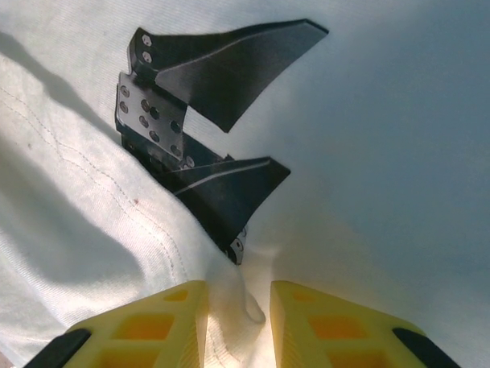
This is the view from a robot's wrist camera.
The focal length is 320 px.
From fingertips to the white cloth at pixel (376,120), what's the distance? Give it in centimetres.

That's about 6.1 centimetres.

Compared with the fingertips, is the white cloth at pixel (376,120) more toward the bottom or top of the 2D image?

The white cloth at pixel (376,120) is closer to the top edge than the fingertips.

